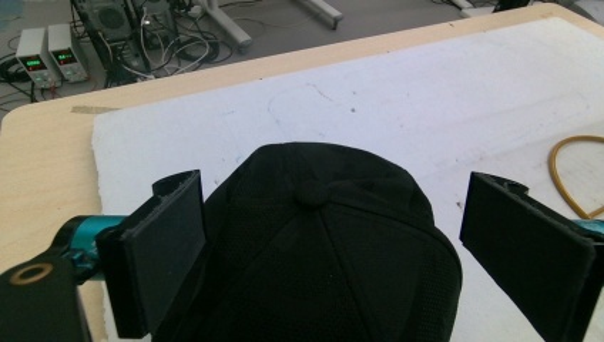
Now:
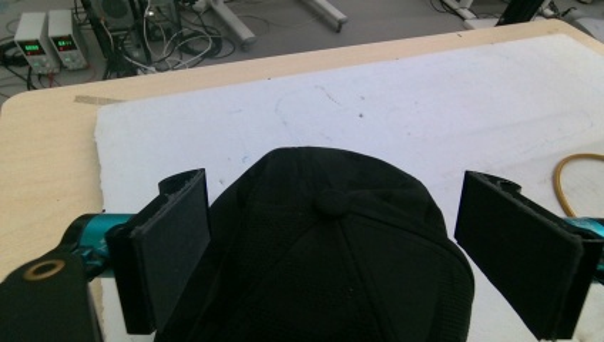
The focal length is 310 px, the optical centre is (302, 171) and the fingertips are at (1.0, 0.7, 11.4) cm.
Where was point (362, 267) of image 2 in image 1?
[342, 254]
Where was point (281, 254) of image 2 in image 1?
[263, 245]
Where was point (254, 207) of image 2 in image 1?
[237, 201]
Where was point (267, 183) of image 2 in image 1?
[251, 178]
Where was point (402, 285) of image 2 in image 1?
[382, 270]
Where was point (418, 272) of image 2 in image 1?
[398, 257]
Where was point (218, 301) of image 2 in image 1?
[204, 293]
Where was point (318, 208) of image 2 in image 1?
[298, 200]
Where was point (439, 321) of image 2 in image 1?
[420, 303]
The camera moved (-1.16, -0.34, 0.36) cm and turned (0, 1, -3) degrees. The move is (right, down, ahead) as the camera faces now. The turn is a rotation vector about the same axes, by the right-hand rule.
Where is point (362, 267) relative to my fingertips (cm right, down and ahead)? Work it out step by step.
Match in image 1: (342, 254)
Lens distortion: small
With the camera's turn undone = (342, 254) rotated by (0, -1, 3) degrees = (332, 256)
Parallax in x = 332 - 362 = -30 px
Pixels from centre = 332 - 302 = 30 px
Depth = (focal length * move right - pixels from centre * move ahead) / parallax = (310 * (-1.16) - 30 * 0.36) / (-30) = (-359.6 - 10.8) / (-30) = -370.4 / (-30) = 12.3 cm
Right of the camera = (x - centre x) * depth / focal length = (362 - 302) * 12.3 / 310 = 2.4 cm
Down from the camera = (y - centre y) * depth / focal length = (267 - 171) * 12.3 / 310 = 3.8 cm
Offset = (right, down, depth) - fingertips = (2.4, 3.8, 12.3) - (1.0, 0.7, 11.4) = (1.4, 3.1, 0.9) cm
Between the fingers? no
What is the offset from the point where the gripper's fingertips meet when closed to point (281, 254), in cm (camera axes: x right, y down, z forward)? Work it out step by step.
Match in image 1: (263, 245)
Lens distortion: small
With the camera's turn undone = (263, 245) rotated by (0, -1, 3) degrees = (254, 243)
Parallax in x = 254 - 281 = -27 px
Pixels from centre = 254 - 302 = -48 px
Depth = (focal length * move right - pixels from centre * move ahead) / parallax = (310 * (-1.16) - (-48) * 0.36) / (-27) = (-359.6 - (-17.28)) / (-27) = -342.32 / (-27) = 12.7 cm
Right of the camera = (x - centre x) * depth / focal length = (281 - 302) * 12.7 / 310 = -0.9 cm
Down from the camera = (y - centre y) * depth / focal length = (254 - 171) * 12.7 / 310 = 3.4 cm
Offset = (right, down, depth) - fingertips = (-0.9, 3.4, 12.7) - (1.0, 0.7, 11.4) = (-1.9, 2.7, 1.3) cm
Between the fingers? no
